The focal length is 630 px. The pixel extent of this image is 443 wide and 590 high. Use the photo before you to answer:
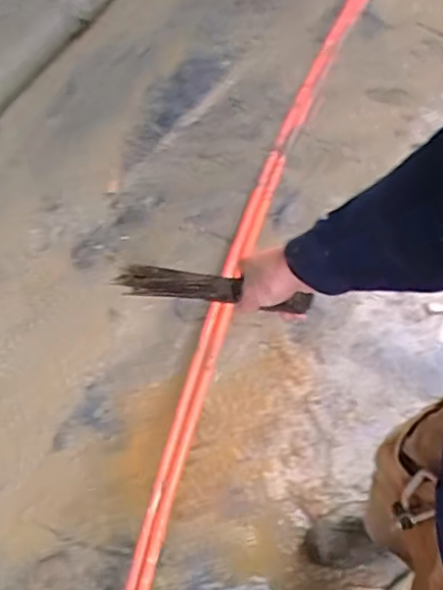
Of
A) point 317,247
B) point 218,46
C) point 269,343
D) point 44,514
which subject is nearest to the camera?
point 317,247

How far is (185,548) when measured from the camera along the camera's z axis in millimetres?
1219

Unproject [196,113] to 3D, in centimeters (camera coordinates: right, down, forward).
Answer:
(-6.6, -47.5, 164.8)

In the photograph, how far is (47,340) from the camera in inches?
55.60

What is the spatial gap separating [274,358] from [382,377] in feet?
0.783

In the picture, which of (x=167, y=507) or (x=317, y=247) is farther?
(x=167, y=507)

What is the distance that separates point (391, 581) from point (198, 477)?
0.415 metres

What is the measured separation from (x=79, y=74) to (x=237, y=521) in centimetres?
114.6

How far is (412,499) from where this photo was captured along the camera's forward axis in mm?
575

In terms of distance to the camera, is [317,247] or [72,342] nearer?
[317,247]

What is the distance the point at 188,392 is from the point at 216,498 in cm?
22.7

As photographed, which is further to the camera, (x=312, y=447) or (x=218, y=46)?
(x=218, y=46)

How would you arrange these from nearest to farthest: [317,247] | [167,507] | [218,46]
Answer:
[317,247] < [167,507] < [218,46]

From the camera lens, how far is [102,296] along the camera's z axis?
144.1cm

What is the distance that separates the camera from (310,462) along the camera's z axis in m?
1.293

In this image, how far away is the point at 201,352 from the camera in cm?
127.0

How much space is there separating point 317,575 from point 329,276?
0.839 meters

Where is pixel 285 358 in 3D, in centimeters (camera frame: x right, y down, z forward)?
(13.9, 14.0, 138.4)

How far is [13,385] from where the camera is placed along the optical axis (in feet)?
4.477

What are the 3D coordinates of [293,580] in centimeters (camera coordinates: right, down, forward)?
(13.8, 55.1, 122.4)

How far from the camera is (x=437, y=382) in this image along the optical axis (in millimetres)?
1387

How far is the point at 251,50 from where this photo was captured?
1750mm

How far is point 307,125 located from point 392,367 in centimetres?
63.0
